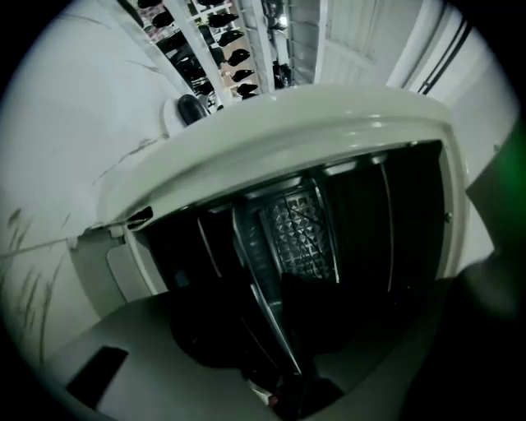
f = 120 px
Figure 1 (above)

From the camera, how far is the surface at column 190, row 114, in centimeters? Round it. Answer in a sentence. Its depth is about 17 cm.
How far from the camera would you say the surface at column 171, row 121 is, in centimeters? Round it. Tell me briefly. 14 cm or so.
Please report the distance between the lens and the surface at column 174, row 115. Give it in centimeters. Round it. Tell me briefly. Approximately 15 cm.
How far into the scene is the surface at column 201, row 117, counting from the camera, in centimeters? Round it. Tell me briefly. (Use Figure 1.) Depth: 18 cm.
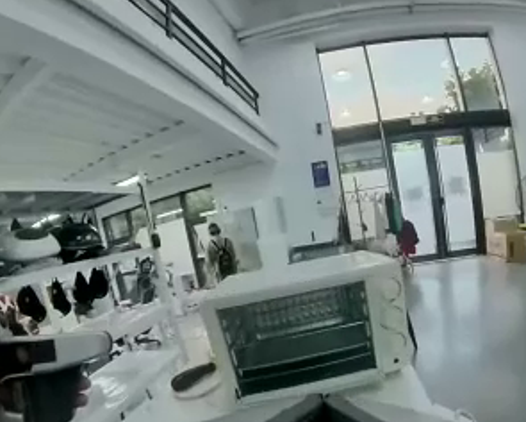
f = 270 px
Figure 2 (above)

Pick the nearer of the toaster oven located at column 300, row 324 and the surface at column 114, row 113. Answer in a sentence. The toaster oven located at column 300, row 324 is nearer the lens.
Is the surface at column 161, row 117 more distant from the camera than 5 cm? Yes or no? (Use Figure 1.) yes
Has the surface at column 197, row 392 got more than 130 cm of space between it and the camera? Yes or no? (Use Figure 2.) no
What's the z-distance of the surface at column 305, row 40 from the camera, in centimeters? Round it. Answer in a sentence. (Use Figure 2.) It's about 480 cm away.
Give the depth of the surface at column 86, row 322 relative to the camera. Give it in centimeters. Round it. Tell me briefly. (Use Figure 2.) Depth: 178 cm.
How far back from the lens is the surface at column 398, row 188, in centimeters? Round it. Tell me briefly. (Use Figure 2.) Depth: 435 cm.
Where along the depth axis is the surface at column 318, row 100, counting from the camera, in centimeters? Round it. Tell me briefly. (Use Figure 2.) Maybe 472 cm.
